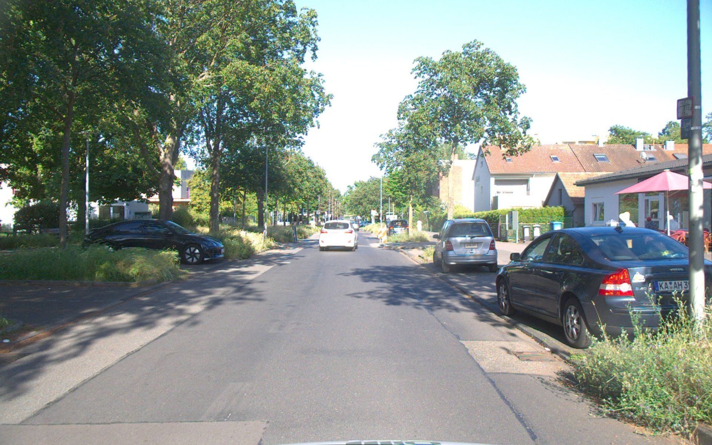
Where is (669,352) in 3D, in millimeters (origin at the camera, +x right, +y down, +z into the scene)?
(2552, 1052, 4957)

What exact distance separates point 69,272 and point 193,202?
5687 cm

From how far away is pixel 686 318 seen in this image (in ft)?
20.7

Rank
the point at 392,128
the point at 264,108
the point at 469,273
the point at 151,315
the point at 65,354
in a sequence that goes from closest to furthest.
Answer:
the point at 65,354, the point at 151,315, the point at 469,273, the point at 264,108, the point at 392,128

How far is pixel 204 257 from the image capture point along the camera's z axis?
68.3 ft

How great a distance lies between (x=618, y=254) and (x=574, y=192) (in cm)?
3430

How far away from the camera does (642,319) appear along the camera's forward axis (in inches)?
248

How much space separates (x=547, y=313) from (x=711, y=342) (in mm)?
3429

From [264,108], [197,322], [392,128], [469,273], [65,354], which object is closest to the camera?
[65,354]

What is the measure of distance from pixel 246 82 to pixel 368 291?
1122cm

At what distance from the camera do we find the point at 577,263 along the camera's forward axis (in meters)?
7.77

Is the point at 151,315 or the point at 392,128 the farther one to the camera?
the point at 392,128

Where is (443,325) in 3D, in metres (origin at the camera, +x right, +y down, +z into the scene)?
(1.26, 1.56, 9.20)

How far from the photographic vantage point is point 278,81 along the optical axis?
2219cm

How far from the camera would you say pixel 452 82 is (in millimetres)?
21916

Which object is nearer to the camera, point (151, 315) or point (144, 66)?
point (151, 315)

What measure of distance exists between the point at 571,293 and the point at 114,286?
10538mm

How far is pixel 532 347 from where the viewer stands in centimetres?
776

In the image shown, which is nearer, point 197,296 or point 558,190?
point 197,296

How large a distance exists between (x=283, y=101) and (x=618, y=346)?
22.1m

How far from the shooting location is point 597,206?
1407 inches

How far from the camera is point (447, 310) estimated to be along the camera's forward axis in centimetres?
1066

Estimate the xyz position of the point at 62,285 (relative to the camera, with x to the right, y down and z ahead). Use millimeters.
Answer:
(-7006, 1492, 14002)
